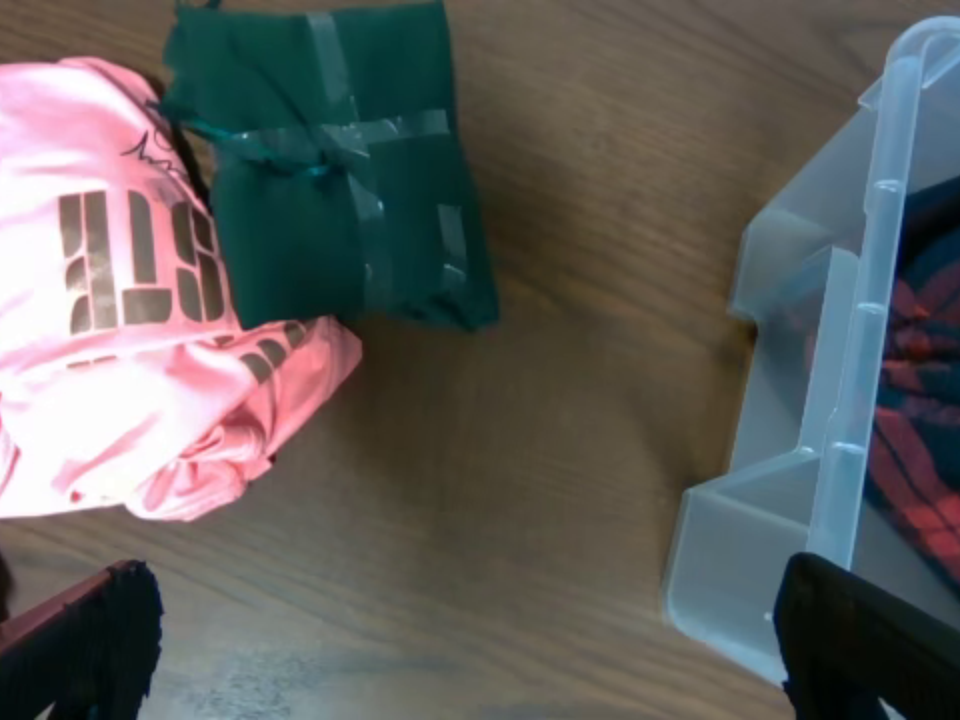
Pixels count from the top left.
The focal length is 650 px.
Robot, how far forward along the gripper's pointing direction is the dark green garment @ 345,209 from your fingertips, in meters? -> 0.217 meters
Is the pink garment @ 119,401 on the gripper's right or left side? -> left
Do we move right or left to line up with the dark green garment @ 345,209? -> left
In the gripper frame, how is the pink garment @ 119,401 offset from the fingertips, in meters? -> 0.136 meters left, then 0.058 meters down, then 0.157 meters forward
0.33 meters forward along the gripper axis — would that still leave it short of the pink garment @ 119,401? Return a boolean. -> false
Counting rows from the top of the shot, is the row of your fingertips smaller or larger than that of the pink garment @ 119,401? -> larger
